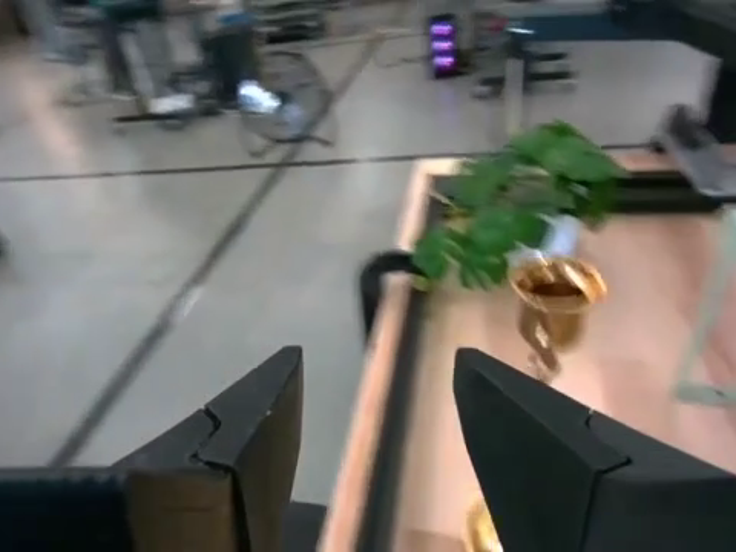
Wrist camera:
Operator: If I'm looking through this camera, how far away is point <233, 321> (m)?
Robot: 1.91 m or so.
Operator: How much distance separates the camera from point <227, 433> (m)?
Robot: Roughly 0.07 m.
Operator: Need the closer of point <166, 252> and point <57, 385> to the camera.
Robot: Point <57, 385>.
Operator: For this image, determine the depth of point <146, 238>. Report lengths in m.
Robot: About 2.57 m.
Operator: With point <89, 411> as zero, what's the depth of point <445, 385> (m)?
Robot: I'd say -1.21 m.
